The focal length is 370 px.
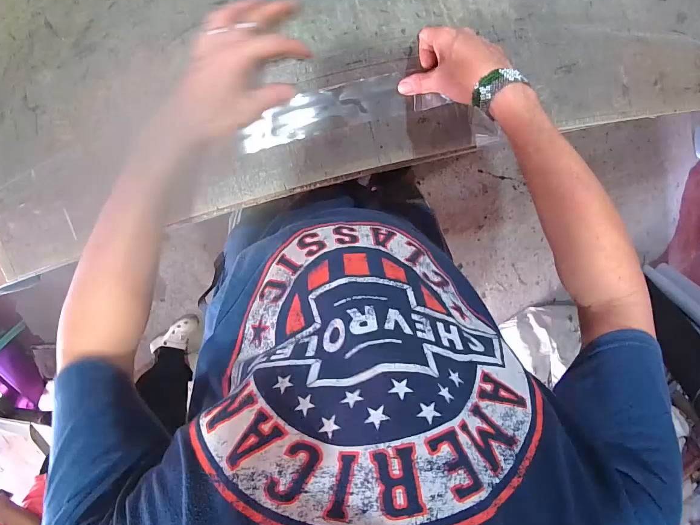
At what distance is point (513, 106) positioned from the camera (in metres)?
0.290

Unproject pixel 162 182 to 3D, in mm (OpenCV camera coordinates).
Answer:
(-152, -65, 269)

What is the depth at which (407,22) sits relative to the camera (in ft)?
1.203

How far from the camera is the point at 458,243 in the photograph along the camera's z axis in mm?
1384

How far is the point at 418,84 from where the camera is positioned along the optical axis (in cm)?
37.5

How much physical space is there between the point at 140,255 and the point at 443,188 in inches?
45.85

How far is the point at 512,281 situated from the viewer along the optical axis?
147.3 centimetres

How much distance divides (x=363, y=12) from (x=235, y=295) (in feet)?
1.131

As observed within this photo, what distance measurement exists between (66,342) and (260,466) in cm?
21.5

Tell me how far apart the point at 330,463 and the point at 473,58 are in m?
0.353

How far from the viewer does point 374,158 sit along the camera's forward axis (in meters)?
0.427

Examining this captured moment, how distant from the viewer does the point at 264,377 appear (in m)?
0.215

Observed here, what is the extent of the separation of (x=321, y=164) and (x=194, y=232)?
1005 millimetres

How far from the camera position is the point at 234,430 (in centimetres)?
18.8

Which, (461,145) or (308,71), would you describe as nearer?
(308,71)

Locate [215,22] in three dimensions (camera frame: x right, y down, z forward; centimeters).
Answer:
(-11.9, -22.3, 27.4)

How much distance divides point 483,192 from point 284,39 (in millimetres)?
1151

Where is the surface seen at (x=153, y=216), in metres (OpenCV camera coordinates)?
(-0.163, -0.037, 0.277)

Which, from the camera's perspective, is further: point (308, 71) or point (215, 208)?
point (215, 208)

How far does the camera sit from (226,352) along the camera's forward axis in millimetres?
295
